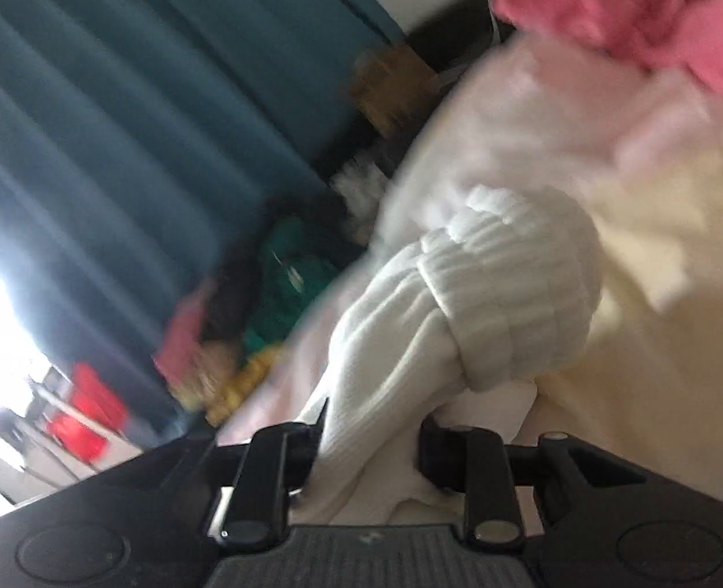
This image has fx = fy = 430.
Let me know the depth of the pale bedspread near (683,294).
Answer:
8.3 inches.
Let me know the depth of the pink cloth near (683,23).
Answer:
11.9 inches.
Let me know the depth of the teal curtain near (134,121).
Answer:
48.0 inches.
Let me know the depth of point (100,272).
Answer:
50.1 inches.
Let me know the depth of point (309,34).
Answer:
53.9 inches.
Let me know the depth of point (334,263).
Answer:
39.3 inches.
